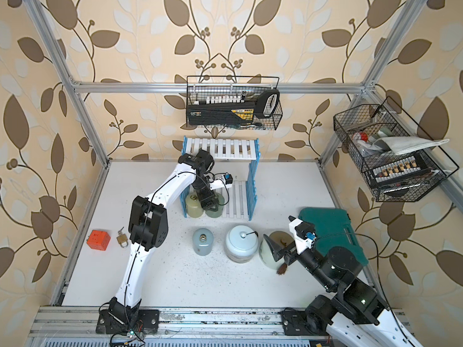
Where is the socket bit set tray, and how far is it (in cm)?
(409, 167), 66.7 cm
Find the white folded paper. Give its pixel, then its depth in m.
(401, 145), 0.647 m
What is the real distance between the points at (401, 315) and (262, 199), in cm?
62.0
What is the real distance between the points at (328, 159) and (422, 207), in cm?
54.7
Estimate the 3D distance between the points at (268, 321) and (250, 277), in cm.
14.7
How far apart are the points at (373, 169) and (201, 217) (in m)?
0.65
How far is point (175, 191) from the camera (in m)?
0.63
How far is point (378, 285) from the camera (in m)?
0.88
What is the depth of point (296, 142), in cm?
116.3
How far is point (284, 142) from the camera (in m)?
1.18
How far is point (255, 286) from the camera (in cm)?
83.6
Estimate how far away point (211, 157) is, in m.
0.83
